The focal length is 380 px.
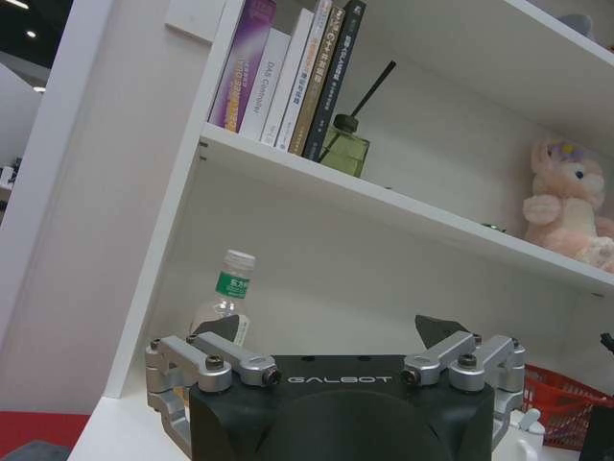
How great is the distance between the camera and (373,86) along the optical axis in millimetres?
650

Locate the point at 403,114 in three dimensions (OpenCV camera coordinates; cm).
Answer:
(19.8, -25.2, 78.4)

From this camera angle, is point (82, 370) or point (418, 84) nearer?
point (82, 370)

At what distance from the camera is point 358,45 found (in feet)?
2.439

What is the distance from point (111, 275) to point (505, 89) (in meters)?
0.851

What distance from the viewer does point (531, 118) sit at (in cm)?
86.3

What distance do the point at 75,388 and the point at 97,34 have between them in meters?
0.606

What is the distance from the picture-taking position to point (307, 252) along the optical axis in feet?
2.446

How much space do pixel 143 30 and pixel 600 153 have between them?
3.472 feet

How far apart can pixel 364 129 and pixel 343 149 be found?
0.165 meters

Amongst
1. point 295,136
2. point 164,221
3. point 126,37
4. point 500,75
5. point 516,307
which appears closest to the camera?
point 164,221

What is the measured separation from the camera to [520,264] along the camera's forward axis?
2.487 ft

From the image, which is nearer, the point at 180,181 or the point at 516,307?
the point at 180,181

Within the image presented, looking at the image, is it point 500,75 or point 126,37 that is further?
point 500,75

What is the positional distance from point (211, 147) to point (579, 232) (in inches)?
26.65

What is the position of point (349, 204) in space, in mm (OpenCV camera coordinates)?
(71, -55, 649)

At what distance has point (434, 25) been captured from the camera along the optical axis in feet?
2.145

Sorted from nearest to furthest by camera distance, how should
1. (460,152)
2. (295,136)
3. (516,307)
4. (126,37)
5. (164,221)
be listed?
1. (164,221)
2. (295,136)
3. (126,37)
4. (460,152)
5. (516,307)

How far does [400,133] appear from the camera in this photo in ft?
2.576

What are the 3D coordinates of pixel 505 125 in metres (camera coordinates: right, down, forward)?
(0.448, -0.252, 0.854)

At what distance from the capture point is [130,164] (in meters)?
0.662

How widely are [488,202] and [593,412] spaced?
0.452m

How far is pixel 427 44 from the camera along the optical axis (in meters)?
0.710
